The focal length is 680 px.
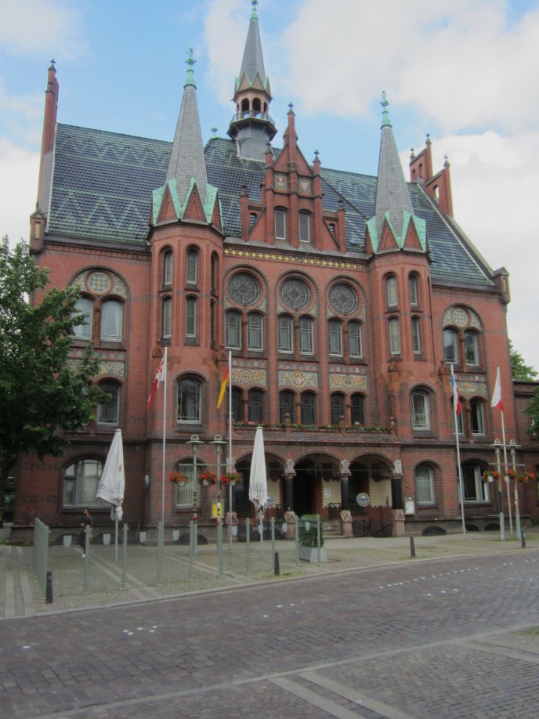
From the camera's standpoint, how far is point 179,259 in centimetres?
3306

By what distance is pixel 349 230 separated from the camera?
41.6 m

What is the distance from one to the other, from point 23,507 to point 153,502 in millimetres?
5888

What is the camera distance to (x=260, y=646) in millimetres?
10539

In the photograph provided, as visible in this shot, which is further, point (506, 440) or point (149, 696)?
point (506, 440)

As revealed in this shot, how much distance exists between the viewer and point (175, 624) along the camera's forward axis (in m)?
12.4

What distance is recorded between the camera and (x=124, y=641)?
11007mm

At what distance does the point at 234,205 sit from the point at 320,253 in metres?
5.97

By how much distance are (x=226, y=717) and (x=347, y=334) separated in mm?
31500

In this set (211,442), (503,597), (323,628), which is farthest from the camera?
(211,442)

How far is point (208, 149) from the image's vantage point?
43349 mm

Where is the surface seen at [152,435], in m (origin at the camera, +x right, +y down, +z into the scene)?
(-5.33, 3.43, 30.93)

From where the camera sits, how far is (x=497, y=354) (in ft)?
136

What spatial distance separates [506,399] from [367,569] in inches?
914

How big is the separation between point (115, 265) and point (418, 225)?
57.0 ft

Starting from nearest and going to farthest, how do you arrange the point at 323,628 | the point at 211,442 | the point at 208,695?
the point at 208,695 < the point at 323,628 < the point at 211,442

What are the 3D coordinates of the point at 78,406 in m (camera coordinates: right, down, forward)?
(-7.05, 1.75, 25.11)

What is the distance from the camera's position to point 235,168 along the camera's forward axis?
42.9 meters

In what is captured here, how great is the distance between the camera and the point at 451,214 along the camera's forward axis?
156 feet

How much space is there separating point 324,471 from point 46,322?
16.6 m

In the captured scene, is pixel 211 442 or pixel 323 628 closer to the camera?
pixel 323 628

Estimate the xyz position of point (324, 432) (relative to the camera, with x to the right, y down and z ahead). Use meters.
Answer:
(2.77, 3.67, 34.17)

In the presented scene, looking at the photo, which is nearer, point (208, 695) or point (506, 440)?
point (208, 695)
